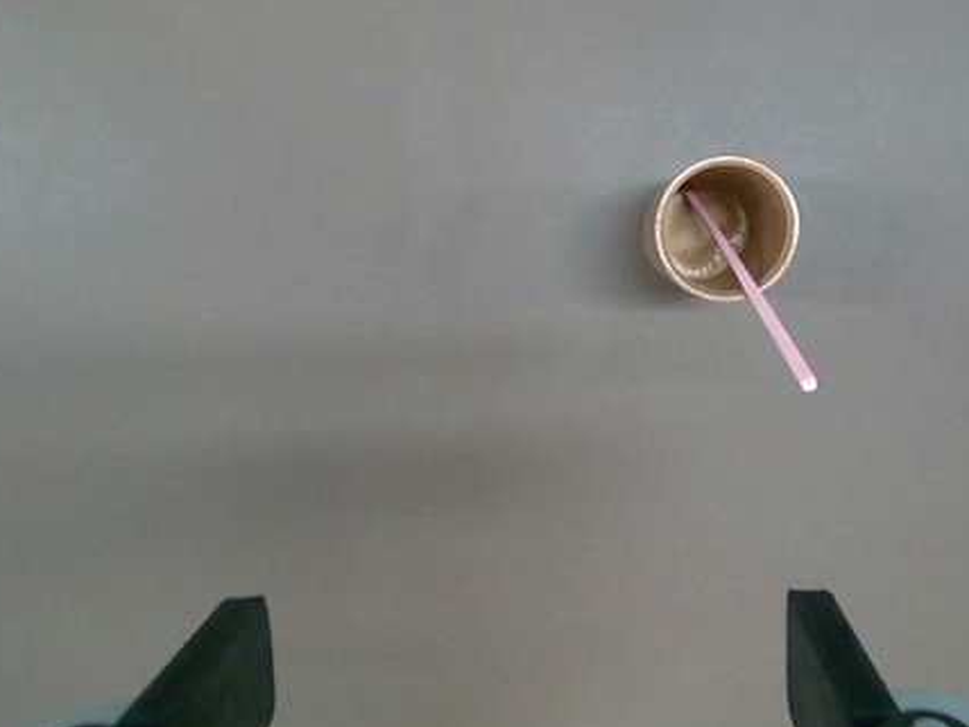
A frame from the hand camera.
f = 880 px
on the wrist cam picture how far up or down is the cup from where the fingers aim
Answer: The cup is 7.2cm up.
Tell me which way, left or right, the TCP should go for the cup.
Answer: Right, I think.
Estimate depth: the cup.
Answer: Looks like 56.3cm.
